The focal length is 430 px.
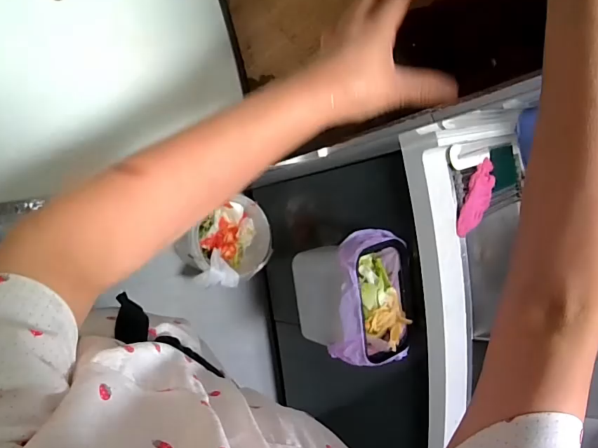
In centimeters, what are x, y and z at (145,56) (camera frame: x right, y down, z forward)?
(-18.9, -21.4, 49.3)

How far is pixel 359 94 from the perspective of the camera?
0.279 m

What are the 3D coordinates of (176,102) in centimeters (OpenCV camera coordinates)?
(-15.5, -15.7, 52.4)

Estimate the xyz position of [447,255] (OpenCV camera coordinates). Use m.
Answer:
(0.306, 0.068, 0.848)

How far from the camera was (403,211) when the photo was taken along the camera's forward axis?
890 millimetres

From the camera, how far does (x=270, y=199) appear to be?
52.93 inches

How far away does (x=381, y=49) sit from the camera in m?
0.285

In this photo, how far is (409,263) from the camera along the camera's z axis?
0.907m

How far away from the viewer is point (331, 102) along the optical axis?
10.79 inches

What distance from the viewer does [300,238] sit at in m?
1.301

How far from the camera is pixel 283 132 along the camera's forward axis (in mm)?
271

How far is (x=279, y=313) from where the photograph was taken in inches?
54.93

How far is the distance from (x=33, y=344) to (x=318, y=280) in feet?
2.596
